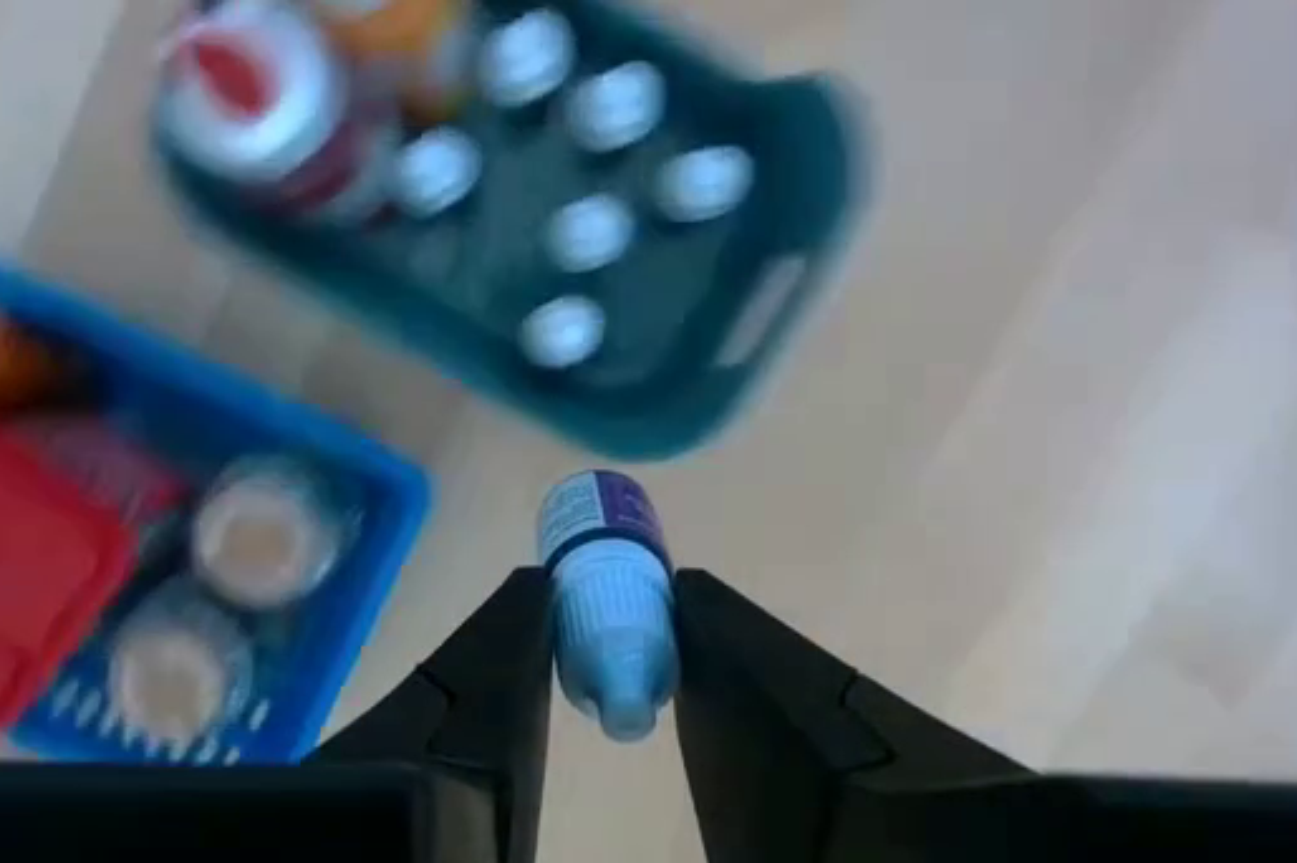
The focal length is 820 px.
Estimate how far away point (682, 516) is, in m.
0.263
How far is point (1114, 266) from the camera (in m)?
0.252
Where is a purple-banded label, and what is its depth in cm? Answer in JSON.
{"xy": [599, 500], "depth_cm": 11.4}
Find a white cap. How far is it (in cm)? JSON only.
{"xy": [614, 104], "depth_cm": 19.9}
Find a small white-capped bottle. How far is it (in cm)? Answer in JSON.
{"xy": [604, 553], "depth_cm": 10.2}
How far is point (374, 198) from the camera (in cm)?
20.8
